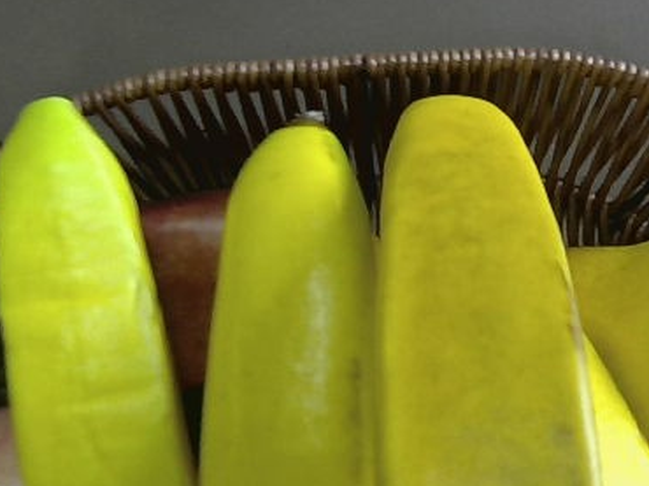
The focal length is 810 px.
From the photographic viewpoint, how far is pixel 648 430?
0.671 feet

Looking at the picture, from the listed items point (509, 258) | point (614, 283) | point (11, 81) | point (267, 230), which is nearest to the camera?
point (509, 258)

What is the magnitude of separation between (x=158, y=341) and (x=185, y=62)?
0.419 ft

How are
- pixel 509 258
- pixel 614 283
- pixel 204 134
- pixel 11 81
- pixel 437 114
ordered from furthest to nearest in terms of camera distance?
pixel 11 81
pixel 204 134
pixel 614 283
pixel 437 114
pixel 509 258

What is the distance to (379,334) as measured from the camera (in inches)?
5.48

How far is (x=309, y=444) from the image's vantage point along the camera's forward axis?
6.69 inches

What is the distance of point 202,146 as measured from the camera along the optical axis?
0.844 ft

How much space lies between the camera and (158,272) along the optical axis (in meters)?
0.221

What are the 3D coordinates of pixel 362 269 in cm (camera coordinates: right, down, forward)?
(0.9, 0.6, 18.6)

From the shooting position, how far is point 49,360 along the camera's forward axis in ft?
0.605

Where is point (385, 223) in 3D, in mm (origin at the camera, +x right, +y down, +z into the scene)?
(11, -4, 152)

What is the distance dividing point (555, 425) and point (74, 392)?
10.9 centimetres

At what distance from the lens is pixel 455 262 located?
0.439 feet

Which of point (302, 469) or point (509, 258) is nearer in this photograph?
point (509, 258)

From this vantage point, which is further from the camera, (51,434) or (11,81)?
(11,81)

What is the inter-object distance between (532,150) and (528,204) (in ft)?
0.418

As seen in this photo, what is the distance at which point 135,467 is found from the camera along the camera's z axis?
18.0 cm

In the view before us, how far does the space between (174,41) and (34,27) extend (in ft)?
0.162

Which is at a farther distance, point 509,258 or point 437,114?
point 437,114

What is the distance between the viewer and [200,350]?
217 millimetres

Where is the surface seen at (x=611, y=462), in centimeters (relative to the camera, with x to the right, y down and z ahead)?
(6.7, 5.1, 18.7)

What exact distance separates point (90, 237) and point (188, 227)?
36mm
